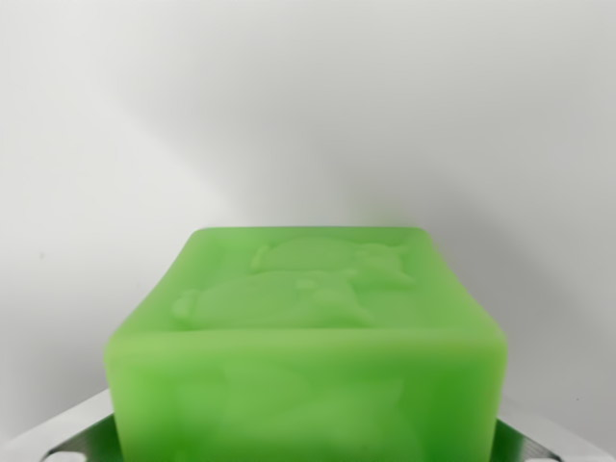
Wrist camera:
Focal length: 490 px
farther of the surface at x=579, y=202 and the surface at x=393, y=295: The surface at x=579, y=202.
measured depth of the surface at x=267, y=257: 4 in.
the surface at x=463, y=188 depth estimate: 4 in.
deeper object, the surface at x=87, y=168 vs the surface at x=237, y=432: The surface at x=87, y=168.
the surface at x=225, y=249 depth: 4 in.
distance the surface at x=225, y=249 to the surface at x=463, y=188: 2 in.
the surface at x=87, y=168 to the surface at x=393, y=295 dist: 3 in.
